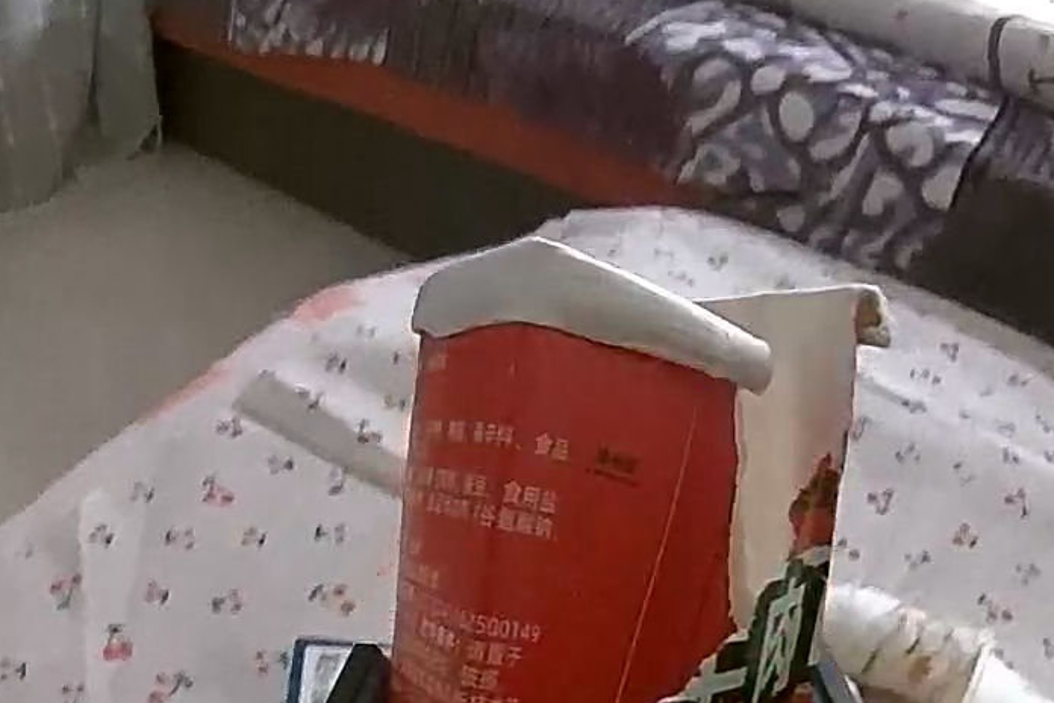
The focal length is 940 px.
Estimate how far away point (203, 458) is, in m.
0.394
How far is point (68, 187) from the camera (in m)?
1.122
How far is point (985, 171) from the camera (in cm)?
59.8
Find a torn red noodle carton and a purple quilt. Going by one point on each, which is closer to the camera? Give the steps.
Torn red noodle carton: at (624, 456), depth ≈ 9.2 cm
Purple quilt: at (851, 149), depth ≈ 64.4 cm
Depths: 9.2 < 64.4
Answer: torn red noodle carton
